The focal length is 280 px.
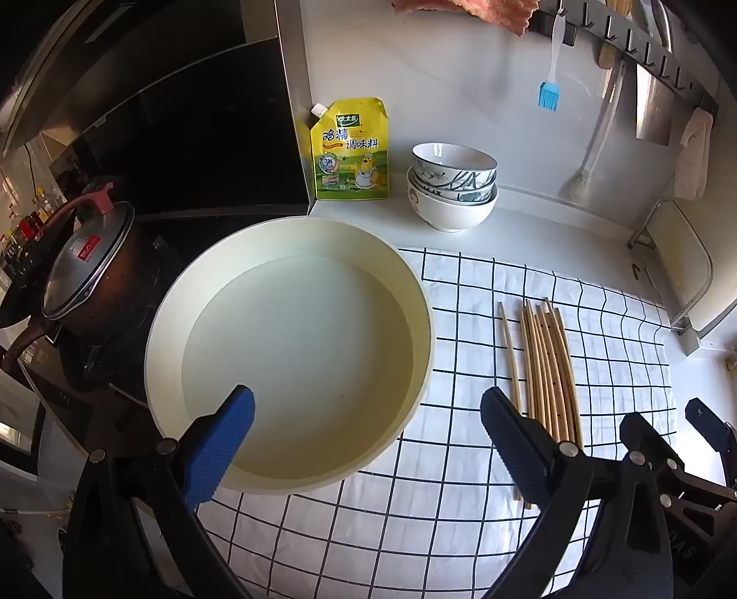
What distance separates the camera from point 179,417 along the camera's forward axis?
0.220 meters

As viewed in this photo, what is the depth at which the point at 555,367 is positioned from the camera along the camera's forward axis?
276mm

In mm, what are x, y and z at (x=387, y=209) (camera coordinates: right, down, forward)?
(32, -162, 440)

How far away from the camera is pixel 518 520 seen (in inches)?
7.53

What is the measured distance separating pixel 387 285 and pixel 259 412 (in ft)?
0.629

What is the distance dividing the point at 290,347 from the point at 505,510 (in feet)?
0.915

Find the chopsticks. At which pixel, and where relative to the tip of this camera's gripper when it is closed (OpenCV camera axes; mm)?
[548, 369], offset (211, 36, 145)

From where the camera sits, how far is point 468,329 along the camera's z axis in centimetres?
31.3

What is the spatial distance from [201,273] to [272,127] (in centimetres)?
22.5

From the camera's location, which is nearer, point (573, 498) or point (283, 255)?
point (573, 498)

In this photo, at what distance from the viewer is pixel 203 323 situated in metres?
0.300

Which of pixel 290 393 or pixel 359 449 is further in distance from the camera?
pixel 290 393

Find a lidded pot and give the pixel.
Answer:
(88, 272)

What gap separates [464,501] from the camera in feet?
0.692

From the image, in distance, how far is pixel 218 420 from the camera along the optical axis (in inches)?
3.15

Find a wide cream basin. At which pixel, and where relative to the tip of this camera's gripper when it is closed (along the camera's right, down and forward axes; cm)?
[290,355], offset (-7.8, 1.2, 14.6)

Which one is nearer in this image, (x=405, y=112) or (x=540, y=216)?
(x=405, y=112)

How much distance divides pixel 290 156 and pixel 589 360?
50.5 centimetres

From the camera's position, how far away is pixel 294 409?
24.6 cm

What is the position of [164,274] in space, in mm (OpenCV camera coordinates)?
(-280, -47, 312)
